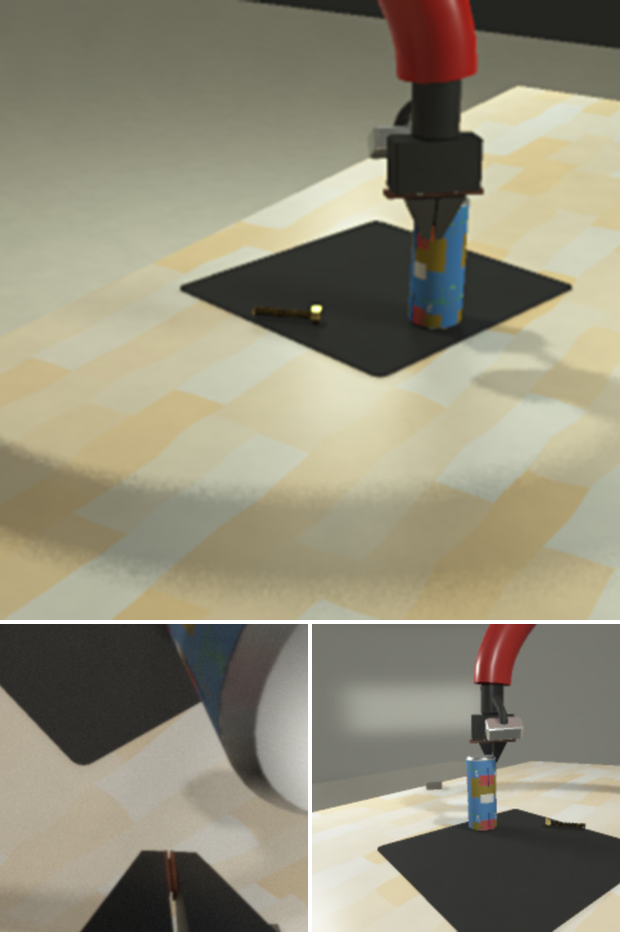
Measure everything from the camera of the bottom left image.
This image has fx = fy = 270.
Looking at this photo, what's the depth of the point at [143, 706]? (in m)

The point at [143, 706] appears at a camera distance of 0.177 m.

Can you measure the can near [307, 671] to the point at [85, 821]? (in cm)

Measured in 3D, the distance from the can near [307, 671] to the point at [85, 821] is 23.5 cm.

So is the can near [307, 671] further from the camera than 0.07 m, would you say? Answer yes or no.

no

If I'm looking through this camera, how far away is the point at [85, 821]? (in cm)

The camera is separated from the point at [85, 821] by 24.8 cm.

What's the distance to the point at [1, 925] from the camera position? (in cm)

From the viewpoint of this photo, the point at [1, 925] is 37.0 cm away.

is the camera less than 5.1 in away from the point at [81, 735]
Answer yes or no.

no

